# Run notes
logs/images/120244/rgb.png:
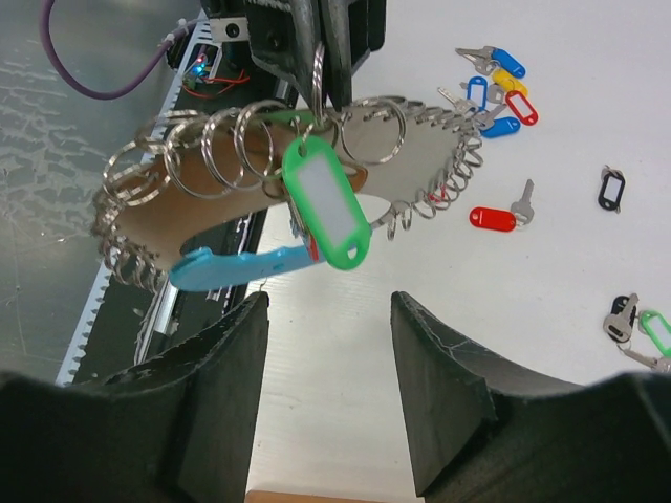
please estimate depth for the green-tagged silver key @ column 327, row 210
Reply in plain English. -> The depth of the green-tagged silver key @ column 327, row 210 is 116 millimeters.
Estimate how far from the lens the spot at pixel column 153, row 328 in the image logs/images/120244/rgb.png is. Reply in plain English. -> The camera is separated from the spot at pixel column 153, row 328 in the image logs/images/120244/rgb.png by 370 millimeters.
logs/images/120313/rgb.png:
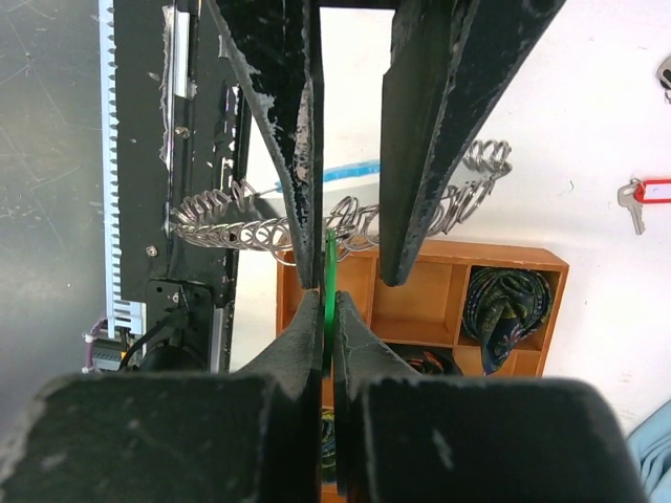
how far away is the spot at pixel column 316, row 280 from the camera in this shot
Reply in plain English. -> The spot at pixel column 316, row 280 appears at a camera distance of 111 millimeters.
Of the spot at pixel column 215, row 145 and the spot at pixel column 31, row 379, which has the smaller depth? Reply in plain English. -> The nearer to the camera, of the spot at pixel column 215, row 145 and the spot at pixel column 31, row 379, is the spot at pixel column 215, row 145.
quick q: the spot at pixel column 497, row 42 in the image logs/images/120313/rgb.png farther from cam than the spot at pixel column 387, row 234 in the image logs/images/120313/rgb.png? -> no
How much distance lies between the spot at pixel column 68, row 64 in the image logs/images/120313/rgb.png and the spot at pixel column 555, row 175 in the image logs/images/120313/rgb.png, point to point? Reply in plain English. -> A straight line from the spot at pixel column 68, row 64 in the image logs/images/120313/rgb.png to the spot at pixel column 555, row 175 in the image logs/images/120313/rgb.png would be 458 millimeters long.
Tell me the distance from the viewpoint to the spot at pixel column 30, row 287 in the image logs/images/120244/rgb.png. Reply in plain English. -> The spot at pixel column 30, row 287 in the image logs/images/120244/rgb.png appears at a camera distance of 376 millimeters.
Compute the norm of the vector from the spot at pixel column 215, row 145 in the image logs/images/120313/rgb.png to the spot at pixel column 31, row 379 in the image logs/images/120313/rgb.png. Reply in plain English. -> Straight-line distance, the spot at pixel column 215, row 145 in the image logs/images/120313/rgb.png to the spot at pixel column 31, row 379 in the image logs/images/120313/rgb.png: 366 millimeters.
